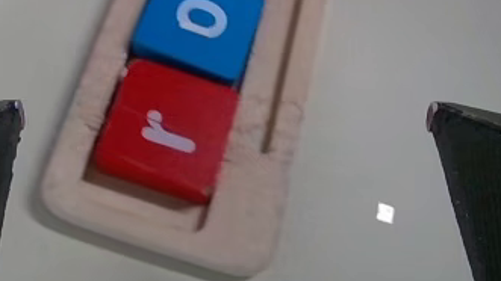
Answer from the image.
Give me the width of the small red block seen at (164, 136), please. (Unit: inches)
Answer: 1.2 in.
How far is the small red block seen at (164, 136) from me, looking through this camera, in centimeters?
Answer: 15.0 cm.
